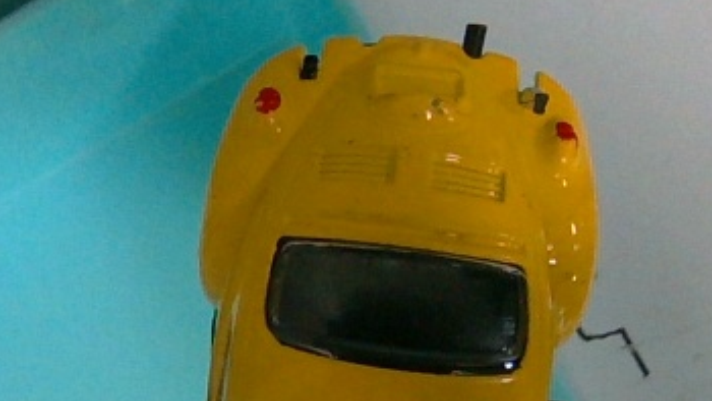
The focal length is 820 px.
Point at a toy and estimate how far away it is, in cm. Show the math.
Pixel: (399, 247)
Edges: (213, 345), (549, 375)
Apparent span = √((549 - 213)² + (375 - 345)²) = 337 px
True span ≈ 3.5 cm
Distance = focal length · true span / apparent span = 820 · 3.5 / 337 = 8.5 cm
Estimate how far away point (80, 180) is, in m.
0.309
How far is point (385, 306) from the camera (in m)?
0.080
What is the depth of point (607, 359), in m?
0.288
